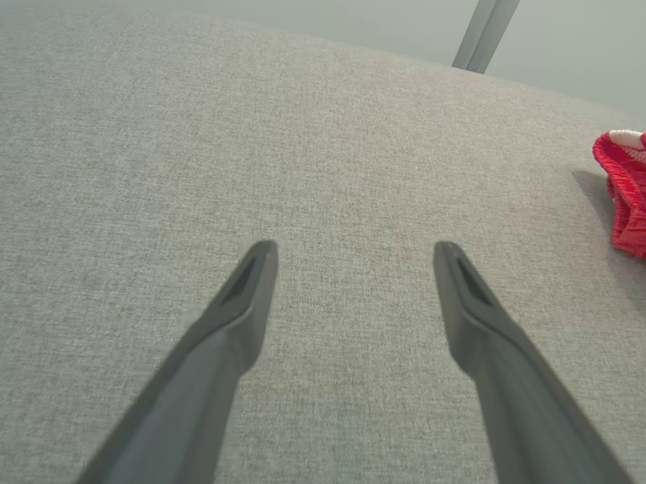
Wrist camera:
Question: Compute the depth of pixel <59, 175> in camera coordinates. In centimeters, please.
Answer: around 20.0 cm

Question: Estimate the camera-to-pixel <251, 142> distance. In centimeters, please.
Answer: around 24.0 cm

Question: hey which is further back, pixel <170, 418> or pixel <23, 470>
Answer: pixel <23, 470>

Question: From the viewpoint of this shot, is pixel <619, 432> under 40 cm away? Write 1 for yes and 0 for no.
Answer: 1

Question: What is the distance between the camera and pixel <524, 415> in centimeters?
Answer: around 6.1 cm

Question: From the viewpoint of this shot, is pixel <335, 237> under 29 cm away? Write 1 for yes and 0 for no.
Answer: 1

